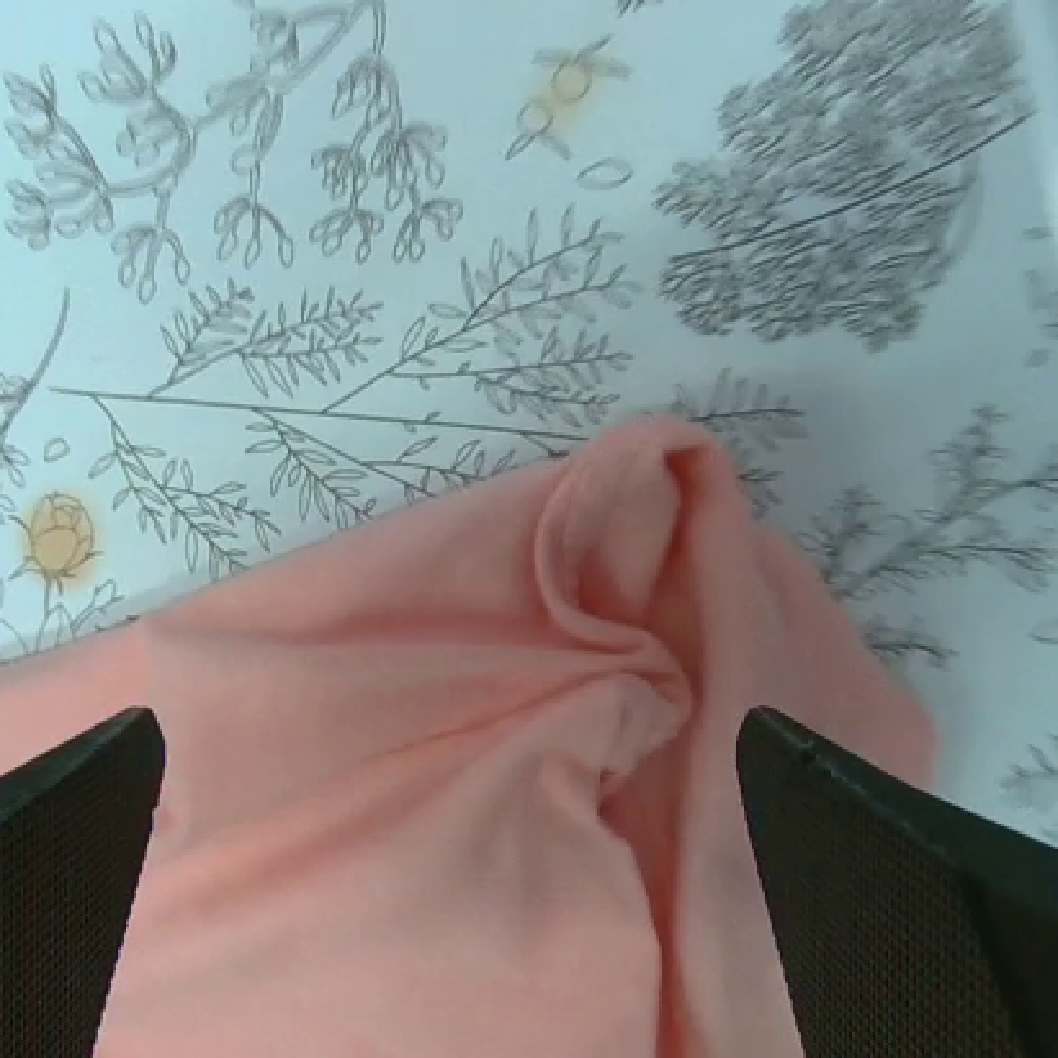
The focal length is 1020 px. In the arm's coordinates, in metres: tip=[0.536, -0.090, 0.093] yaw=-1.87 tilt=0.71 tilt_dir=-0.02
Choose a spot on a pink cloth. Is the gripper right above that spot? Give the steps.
Pink cloth: pixel (451, 956)
Spot straight below the gripper: (507, 655)
Offset right in the picture ≈ -0.016 m
Offset up in the picture ≈ -0.078 m
Picture right, in the arm's axes = (cos(yaw), sin(yaw)) = (cos(-1.87), sin(-1.87)) = (-0.295, -0.956)
Picture up, in the arm's axes = (-sin(yaw), cos(yaw)) = (0.956, -0.295)
Move = offset right * picture right + offset up * picture up = -0.016 * (-0.295, -0.956) + (-0.078) * (0.956, -0.295) = (-0.070, 0.038) m
Target = tip + move = (0.536, -0.090) + (-0.070, 0.038) = (0.466, -0.052) m
Distance to move = sqrt((-0.070)^2 + 0.038^2) = 0.080 m
Lined up (within 0.02 m)? 0.080 >= 0.02, so no
